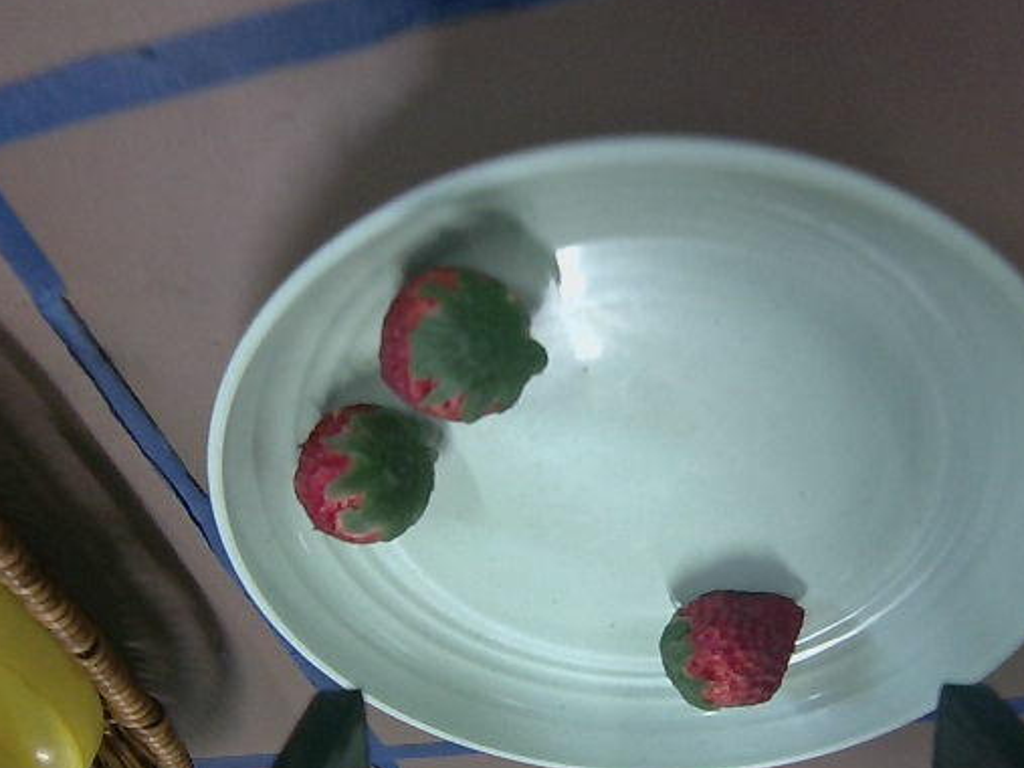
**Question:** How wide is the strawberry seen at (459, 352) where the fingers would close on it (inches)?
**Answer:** I'd estimate 1.2 inches.

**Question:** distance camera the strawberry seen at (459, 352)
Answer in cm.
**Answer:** Somewhere near 17.6 centimetres.

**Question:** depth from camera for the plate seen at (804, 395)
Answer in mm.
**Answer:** Estimated at 206 millimetres.

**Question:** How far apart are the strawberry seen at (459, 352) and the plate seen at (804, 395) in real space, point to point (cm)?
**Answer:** About 7.8 centimetres.

